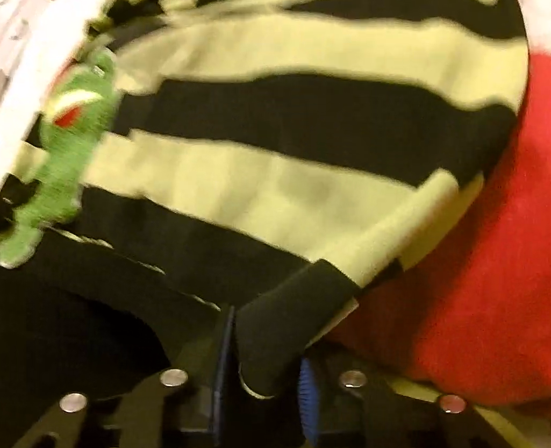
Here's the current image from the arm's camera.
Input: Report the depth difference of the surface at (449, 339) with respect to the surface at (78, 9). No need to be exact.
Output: Around -36 cm, I think.
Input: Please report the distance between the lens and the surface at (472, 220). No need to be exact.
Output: That's 11 cm.
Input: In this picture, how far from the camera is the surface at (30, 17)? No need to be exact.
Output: Somewhere near 111 cm.
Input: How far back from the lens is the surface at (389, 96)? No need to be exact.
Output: I'd say 12 cm.
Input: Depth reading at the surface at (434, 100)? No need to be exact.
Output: The surface at (434, 100) sits about 11 cm away.
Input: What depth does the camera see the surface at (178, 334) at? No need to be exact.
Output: The depth is 17 cm.
